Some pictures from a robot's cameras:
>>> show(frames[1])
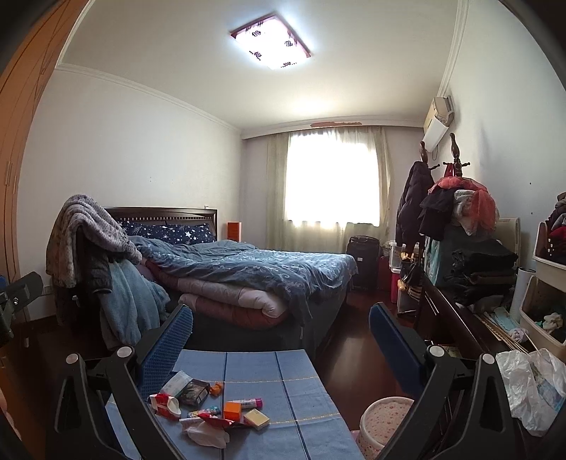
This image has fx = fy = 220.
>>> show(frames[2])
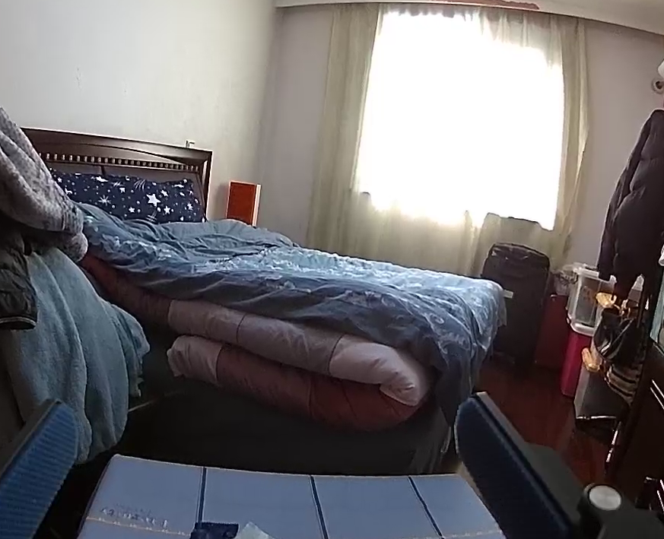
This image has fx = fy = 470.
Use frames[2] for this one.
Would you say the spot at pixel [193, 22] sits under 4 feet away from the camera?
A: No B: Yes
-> A
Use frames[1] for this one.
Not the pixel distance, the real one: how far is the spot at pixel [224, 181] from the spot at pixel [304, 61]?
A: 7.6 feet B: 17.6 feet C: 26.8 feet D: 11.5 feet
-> A
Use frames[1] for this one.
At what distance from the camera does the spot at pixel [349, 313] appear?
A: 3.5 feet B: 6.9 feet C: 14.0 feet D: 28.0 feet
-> B
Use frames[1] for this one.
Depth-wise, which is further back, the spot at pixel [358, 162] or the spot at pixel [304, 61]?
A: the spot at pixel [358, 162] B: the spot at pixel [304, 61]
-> A
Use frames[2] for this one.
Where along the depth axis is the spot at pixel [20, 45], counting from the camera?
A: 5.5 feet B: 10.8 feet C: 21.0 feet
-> A
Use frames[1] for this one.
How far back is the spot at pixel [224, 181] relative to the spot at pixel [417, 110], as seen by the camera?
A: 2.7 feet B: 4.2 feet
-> B
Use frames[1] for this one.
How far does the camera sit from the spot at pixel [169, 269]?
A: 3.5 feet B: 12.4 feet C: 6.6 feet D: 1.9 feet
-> A
